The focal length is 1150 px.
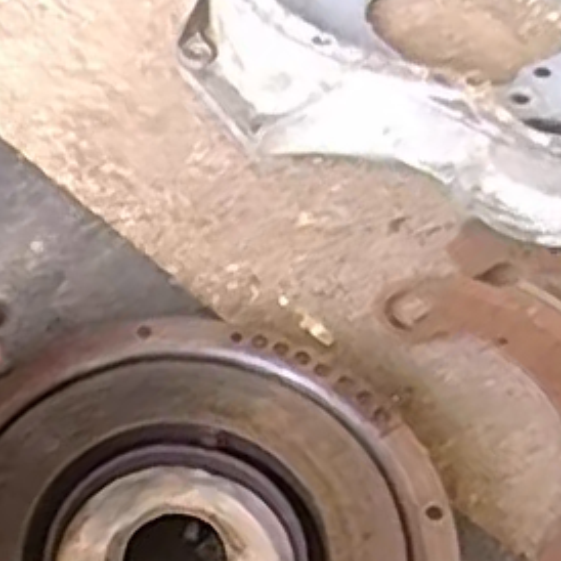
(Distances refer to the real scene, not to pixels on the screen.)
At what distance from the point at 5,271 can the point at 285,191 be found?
7.51 inches

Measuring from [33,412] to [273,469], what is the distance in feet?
0.42

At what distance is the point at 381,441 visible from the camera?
585 millimetres

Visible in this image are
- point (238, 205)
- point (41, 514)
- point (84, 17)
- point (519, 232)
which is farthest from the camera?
point (84, 17)

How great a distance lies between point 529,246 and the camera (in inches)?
27.72

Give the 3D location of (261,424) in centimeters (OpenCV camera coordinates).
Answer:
(-1.0, 7.5, 59.6)

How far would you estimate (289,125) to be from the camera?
72.8 cm

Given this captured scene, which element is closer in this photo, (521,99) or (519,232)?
(519,232)

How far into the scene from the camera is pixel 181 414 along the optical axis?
0.60 metres

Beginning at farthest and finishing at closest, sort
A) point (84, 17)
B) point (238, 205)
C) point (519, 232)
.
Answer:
point (84, 17), point (238, 205), point (519, 232)

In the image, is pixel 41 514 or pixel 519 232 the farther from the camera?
pixel 519 232

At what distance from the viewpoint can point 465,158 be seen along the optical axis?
70.2cm

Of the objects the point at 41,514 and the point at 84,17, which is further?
the point at 84,17

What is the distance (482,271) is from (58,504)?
0.30m

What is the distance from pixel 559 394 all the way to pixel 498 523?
0.08 metres

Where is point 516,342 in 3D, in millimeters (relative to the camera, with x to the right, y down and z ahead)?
(137, 37, 673)

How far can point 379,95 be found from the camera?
70.3 cm

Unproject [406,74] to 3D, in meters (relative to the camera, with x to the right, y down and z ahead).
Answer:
(0.073, -0.119, 0.691)

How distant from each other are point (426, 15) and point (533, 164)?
264 millimetres

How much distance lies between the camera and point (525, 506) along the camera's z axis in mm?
631

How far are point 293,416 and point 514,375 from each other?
0.524 feet

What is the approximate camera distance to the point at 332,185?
2.548 ft

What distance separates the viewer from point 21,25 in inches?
34.00
